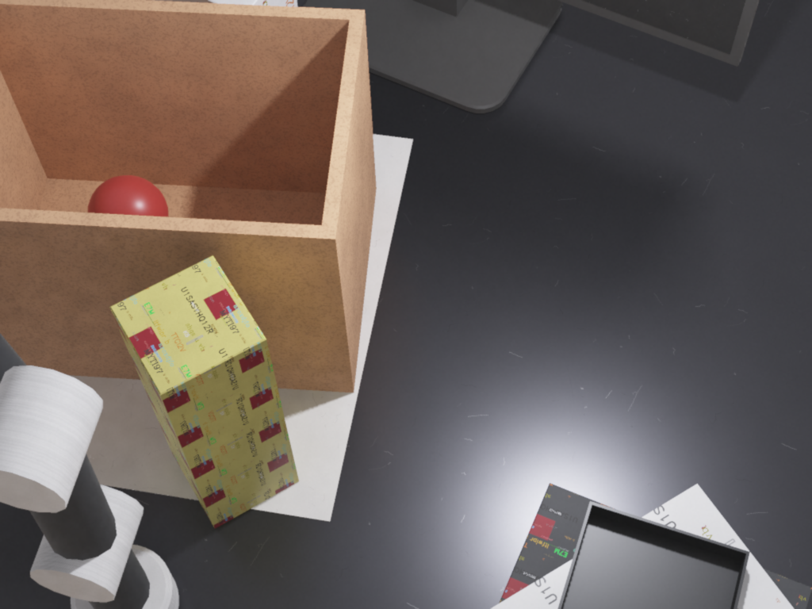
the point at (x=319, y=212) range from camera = 1.104m.
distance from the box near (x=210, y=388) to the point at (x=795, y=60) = 0.678m.
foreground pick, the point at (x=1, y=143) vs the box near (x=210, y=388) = The box near (x=210, y=388).
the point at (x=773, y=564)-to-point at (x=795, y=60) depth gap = 0.246m.
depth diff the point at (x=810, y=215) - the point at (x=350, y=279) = 0.154m.
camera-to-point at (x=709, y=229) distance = 1.091m.
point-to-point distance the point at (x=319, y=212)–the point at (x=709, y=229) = 0.333m.
